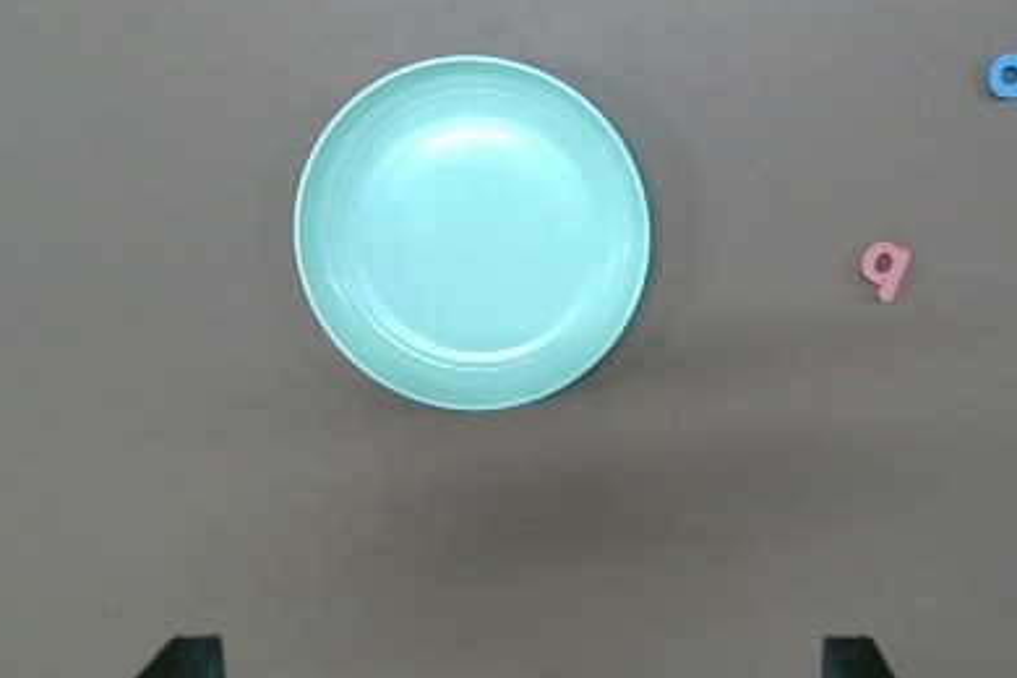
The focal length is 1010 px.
**Ignore everything else; how wide is the green plate?**
19.8 cm.

